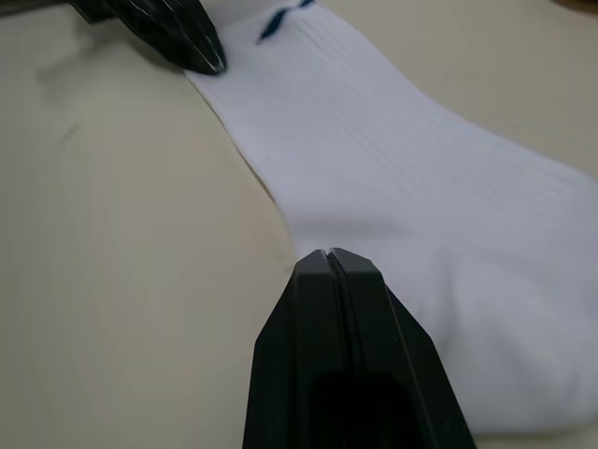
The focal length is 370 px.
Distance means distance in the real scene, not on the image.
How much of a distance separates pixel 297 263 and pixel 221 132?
0.241ft

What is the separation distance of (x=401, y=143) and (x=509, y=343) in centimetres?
7.3

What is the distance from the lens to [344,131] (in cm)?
13.6

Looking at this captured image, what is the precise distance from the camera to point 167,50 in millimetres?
167

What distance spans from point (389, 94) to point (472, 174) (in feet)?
0.158

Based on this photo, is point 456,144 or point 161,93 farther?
point 161,93

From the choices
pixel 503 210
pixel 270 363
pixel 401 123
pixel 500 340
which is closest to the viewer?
pixel 270 363

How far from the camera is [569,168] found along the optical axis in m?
0.116

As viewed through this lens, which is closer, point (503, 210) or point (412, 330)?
point (412, 330)

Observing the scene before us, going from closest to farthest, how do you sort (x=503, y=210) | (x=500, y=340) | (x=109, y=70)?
(x=500, y=340)
(x=503, y=210)
(x=109, y=70)

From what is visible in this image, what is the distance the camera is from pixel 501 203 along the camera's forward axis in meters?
0.111

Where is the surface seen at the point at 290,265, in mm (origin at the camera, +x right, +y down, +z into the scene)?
(-2, 12, 104)

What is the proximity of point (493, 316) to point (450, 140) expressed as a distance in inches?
2.58

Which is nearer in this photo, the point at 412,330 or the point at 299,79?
the point at 412,330

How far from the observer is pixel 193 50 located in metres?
0.162

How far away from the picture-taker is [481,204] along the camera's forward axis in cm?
11.2

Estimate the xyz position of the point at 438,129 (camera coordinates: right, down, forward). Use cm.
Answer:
(5.1, -3.4, 13.2)

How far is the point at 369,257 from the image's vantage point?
10.8cm

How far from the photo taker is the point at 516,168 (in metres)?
0.118

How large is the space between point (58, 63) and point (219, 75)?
8.3cm

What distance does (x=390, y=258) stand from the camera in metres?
0.107

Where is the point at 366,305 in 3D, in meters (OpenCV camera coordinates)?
(0.012, 0.015, 0.067)

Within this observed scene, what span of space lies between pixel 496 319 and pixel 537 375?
0.014 m
